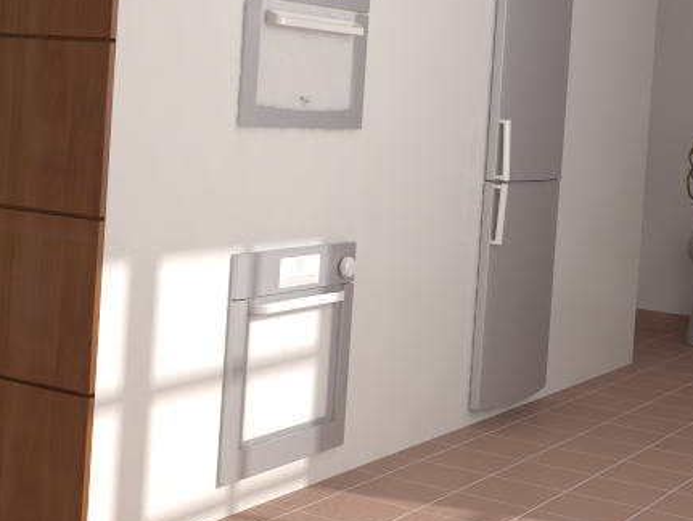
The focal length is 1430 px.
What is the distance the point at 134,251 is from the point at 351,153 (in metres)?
0.99

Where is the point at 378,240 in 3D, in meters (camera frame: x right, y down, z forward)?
(0.10, -0.06, 4.30)

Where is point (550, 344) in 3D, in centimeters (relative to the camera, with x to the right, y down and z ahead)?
(79, 32, 558)

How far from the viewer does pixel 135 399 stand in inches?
133

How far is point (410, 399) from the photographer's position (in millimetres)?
4600

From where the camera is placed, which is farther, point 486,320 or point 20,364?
point 486,320

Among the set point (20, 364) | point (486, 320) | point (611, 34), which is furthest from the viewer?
point (611, 34)

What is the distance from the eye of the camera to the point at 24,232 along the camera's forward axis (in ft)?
10.8

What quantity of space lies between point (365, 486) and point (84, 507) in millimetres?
1096

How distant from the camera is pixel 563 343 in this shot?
18.7 feet

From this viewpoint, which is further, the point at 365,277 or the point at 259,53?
the point at 365,277

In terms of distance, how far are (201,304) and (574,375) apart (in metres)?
2.63

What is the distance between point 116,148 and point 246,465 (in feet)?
3.31

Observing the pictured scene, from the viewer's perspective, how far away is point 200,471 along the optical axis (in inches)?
143

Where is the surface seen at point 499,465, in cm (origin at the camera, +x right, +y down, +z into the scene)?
(47, 63, 449)

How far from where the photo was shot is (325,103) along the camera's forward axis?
155 inches

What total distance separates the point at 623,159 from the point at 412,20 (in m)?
2.01

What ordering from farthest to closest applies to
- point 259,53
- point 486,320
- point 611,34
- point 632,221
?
point 632,221 > point 611,34 > point 486,320 > point 259,53

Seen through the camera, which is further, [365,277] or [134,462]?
[365,277]

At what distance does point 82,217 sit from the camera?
3.23 meters

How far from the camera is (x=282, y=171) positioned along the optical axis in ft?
12.5

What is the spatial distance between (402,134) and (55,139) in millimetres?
1405

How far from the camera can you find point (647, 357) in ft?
21.6
